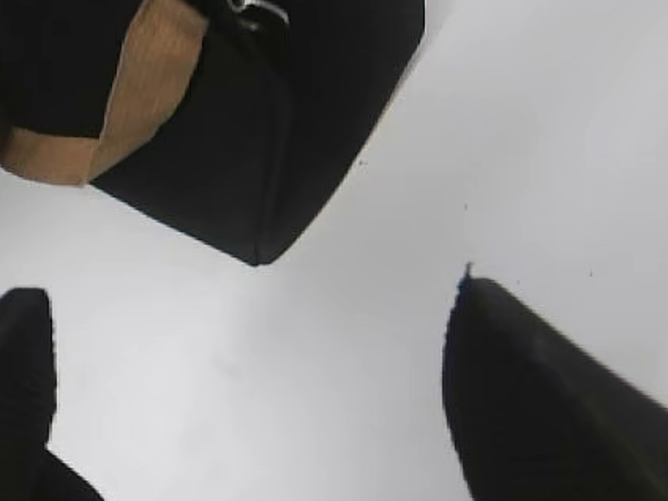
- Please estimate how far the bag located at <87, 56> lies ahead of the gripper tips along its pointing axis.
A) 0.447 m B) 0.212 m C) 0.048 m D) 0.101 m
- B)
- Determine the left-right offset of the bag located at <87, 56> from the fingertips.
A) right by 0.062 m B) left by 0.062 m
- B)
